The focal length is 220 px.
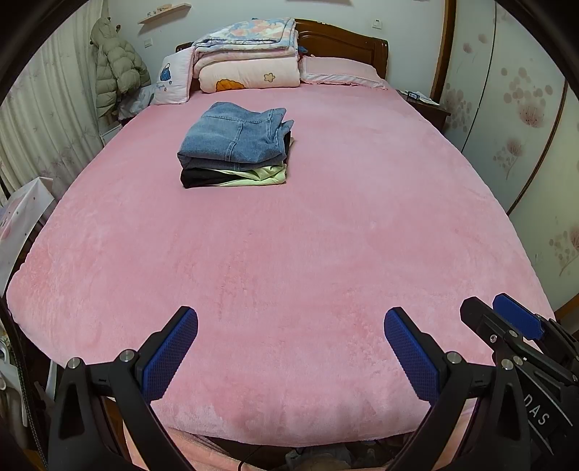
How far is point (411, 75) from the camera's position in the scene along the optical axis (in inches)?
52.02

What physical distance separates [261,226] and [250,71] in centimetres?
111.0

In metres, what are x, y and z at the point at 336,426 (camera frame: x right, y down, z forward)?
(0.073, 0.273, 0.251)

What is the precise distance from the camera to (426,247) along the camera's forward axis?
1.467 feet

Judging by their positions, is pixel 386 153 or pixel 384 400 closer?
pixel 384 400

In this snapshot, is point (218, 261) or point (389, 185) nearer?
point (218, 261)

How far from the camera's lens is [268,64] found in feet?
3.16

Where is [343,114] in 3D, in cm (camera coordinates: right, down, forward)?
(25.2, -59.4, 86.2)

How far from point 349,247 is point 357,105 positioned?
0.92 metres

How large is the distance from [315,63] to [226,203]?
1409 millimetres

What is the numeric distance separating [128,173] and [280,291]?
0.72 meters

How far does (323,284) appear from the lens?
401 millimetres

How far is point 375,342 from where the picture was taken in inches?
13.03

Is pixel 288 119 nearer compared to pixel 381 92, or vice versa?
pixel 288 119

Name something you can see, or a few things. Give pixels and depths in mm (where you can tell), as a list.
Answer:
- wooden headboard (344, 40)
- pink pillow (340, 71): 1155 mm
- pink bed (326, 236): 469 mm
- wardrobe (514, 109)
- puffy jacket (116, 69)
- nightstand (423, 105): 1220 mm

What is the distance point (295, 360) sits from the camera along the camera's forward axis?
31.9 centimetres

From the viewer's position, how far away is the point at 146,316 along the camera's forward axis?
354 millimetres

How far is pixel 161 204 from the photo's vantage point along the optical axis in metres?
0.53
